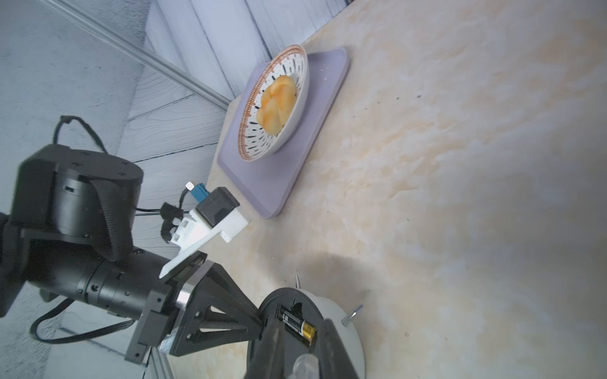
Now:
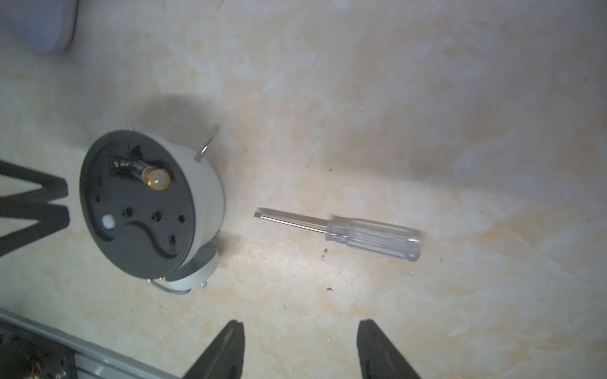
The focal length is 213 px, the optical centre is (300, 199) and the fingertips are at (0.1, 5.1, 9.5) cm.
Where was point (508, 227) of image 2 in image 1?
out of view
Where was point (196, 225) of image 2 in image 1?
out of view
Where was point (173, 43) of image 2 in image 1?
[346, 219]
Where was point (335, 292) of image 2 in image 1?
out of view
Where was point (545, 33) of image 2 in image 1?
out of view
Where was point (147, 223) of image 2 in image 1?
out of view
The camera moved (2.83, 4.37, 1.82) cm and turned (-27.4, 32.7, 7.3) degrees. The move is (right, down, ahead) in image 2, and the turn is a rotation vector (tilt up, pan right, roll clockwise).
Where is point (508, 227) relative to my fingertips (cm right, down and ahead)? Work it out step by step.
In image 1: out of view, so can't triangulate
Estimated depth ≈ 15.3 cm
Right of the camera ≈ 15.0 cm
Down from the camera ≈ 1.8 cm
Offset = (right, down, depth) − fingertips = (15.0, 1.8, 15.3) − (0.1, 5.1, 9.5) = (14.9, -3.3, 5.8) cm
Would the fingertips close on that exact spot? no
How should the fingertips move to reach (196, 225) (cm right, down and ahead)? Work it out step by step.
In image 1: out of view, so can't triangulate
Estimated depth ≈ 16.4 cm
Right of the camera = (x − centre x) × depth / focal length = (196 − 300) × 16.4 / 213 = -8.0 cm
Down from the camera = (y − centre y) × depth / focal length = (225 − 199) × 16.4 / 213 = 2.0 cm
Offset = (right, down, depth) − fingertips = (-8.0, 2.0, 16.4) − (0.1, 5.1, 9.5) = (-8.1, -3.1, 6.9) cm
Would the fingertips close on that exact spot? no
